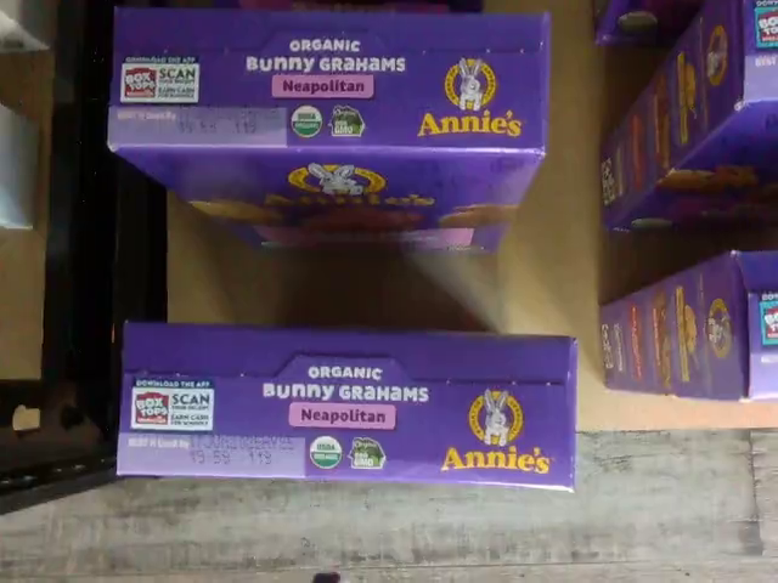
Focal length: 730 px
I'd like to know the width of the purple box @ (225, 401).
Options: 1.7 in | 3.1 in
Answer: 1.7 in
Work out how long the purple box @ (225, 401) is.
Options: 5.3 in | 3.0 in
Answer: 5.3 in
